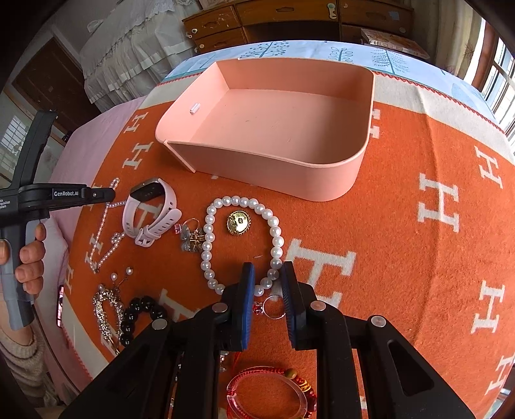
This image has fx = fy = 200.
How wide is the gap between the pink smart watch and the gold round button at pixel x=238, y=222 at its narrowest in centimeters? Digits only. 4
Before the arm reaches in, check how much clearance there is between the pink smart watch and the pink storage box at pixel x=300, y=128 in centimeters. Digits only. 2
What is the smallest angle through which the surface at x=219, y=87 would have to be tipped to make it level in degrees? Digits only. 86
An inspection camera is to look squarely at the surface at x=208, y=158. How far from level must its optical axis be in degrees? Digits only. 0
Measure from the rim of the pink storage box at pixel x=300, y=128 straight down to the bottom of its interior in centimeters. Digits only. 4
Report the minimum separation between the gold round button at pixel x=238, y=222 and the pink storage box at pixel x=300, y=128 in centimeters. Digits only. 2
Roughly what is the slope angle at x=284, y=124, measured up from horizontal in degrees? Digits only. 0
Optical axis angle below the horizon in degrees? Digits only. 62
